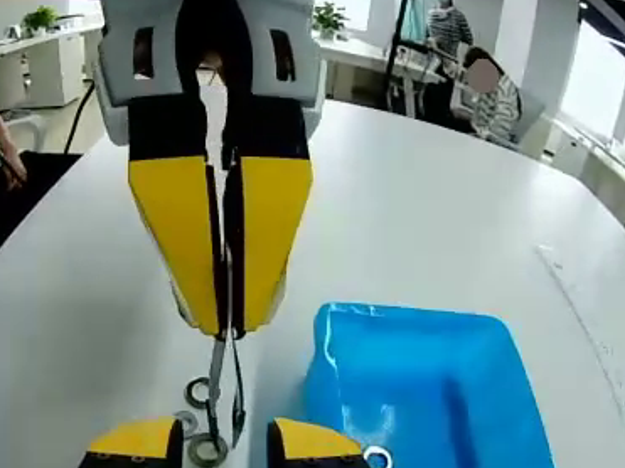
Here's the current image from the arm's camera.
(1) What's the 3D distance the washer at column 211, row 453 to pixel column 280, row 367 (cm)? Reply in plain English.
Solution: As the crow flies, the washer at column 211, row 453 to pixel column 280, row 367 is 6.6 cm.
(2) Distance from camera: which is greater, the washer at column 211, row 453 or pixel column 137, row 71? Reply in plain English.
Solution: Of the washer at column 211, row 453 and pixel column 137, row 71, the camera is farther from the washer at column 211, row 453.
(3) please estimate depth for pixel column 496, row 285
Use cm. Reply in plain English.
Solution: Looking through the camera, pixel column 496, row 285 is about 31.6 cm away.
